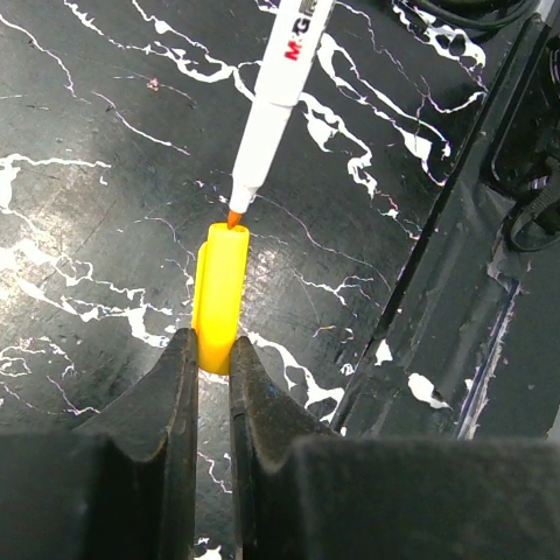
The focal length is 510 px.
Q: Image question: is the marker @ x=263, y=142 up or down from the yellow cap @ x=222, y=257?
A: up
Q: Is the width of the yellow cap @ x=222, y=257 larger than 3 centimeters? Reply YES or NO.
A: NO
